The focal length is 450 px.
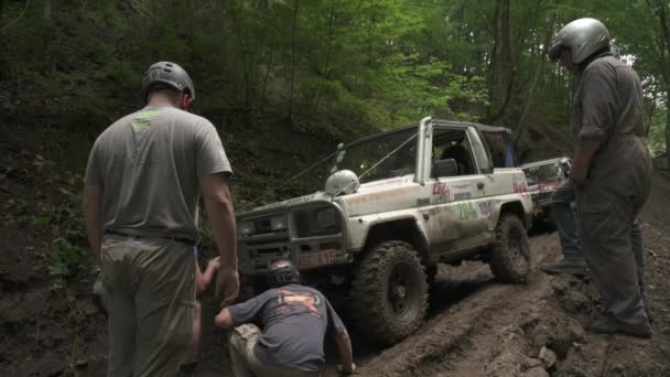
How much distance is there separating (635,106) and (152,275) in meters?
3.52

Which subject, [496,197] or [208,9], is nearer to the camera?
[496,197]

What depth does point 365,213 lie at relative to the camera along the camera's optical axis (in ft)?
13.3

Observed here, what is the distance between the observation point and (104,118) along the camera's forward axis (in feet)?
23.4

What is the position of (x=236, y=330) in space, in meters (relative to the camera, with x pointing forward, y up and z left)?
(2.99, -0.95, 0.66)

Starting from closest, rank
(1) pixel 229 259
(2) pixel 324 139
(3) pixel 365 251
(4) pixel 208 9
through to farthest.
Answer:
(1) pixel 229 259 < (3) pixel 365 251 < (4) pixel 208 9 < (2) pixel 324 139

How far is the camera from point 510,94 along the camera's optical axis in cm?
1415

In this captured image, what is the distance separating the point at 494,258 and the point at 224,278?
13.5 ft

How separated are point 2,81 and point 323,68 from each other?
527cm

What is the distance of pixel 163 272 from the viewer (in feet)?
6.98

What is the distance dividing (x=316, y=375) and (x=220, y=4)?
7152 millimetres

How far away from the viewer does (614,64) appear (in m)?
3.40

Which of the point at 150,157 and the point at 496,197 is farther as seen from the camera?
the point at 496,197

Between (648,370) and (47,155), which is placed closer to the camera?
(648,370)

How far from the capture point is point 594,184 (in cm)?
347

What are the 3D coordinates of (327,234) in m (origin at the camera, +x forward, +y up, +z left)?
(3.96, -0.40, 0.06)

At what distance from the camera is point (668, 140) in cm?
2616

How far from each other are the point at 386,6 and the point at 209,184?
7450 mm

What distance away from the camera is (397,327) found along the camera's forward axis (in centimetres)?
396

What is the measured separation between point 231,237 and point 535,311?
3.26 meters

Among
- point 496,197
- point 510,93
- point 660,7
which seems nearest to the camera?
point 496,197

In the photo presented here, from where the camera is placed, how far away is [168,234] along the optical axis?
2.19 meters

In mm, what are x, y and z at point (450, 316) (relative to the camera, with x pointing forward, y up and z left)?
(4547, -1302, -1168)
